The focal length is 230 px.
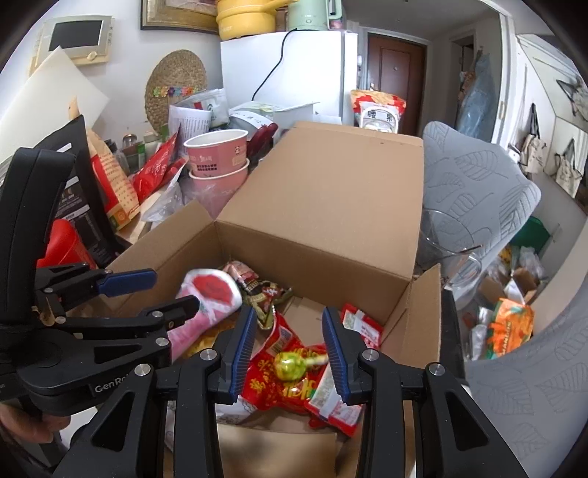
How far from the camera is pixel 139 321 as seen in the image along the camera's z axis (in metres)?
0.100

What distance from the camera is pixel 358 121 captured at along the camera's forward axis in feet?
1.858

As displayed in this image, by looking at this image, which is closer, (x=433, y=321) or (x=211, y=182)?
(x=433, y=321)

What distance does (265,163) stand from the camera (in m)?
0.305

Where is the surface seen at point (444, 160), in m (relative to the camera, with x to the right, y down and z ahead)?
(0.399, -0.233, 0.449)

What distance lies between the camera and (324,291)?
0.251m

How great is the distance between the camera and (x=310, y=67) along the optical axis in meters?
0.575

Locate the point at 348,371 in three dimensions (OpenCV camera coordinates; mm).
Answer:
(21, 44, 72)

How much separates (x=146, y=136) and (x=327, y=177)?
536 mm

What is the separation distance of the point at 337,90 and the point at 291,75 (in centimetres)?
16.8

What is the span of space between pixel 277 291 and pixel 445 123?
2965mm

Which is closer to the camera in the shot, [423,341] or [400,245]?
[423,341]

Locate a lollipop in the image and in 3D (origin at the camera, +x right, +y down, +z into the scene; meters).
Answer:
(292, 364), at (0.003, 0.090, 0.165)

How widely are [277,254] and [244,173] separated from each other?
12.3 cm

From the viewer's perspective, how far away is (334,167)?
27.9cm

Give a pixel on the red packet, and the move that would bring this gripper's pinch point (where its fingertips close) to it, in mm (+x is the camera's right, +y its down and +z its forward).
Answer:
[272, 382], offset (-15, 73, 37)

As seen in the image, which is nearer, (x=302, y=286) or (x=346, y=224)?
(x=346, y=224)

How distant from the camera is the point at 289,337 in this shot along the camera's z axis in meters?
0.193

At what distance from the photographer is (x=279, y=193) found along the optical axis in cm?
26.8
